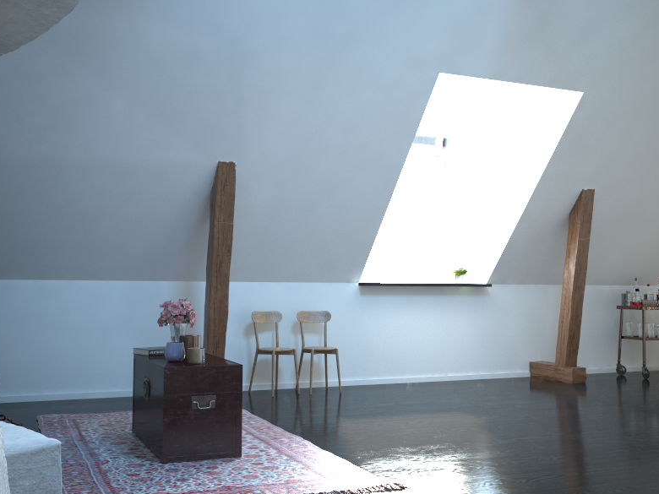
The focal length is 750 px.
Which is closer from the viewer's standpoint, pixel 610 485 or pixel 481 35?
pixel 610 485

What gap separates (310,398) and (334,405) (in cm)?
43

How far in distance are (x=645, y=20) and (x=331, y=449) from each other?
14.4 feet

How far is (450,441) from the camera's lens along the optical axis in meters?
4.47

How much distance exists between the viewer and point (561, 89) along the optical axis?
6368 millimetres

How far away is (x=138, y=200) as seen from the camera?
5.72 meters

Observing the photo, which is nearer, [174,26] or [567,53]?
[174,26]

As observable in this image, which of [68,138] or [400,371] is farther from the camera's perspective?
[400,371]

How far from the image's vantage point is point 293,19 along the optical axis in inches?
204

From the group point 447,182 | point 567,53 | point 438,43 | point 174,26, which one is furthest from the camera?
point 447,182

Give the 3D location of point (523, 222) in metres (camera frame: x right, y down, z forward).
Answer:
(1.86, -0.24, 7.23)

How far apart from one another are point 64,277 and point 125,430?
1.77 metres

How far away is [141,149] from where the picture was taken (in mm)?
5456

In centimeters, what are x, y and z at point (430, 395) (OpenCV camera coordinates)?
(85, 126, 636)

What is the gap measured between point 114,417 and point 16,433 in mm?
4056

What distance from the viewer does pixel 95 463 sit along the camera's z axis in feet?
12.4

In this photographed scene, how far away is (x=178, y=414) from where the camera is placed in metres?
3.86

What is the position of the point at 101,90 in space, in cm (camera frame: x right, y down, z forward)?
(-156, -107, 508)

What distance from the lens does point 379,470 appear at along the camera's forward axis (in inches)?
147

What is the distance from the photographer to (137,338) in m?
6.18

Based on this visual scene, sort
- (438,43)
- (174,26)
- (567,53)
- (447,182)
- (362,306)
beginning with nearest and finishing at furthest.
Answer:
1. (174,26)
2. (438,43)
3. (567,53)
4. (362,306)
5. (447,182)

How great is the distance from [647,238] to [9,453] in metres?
7.85

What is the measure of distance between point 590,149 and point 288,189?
9.38 ft
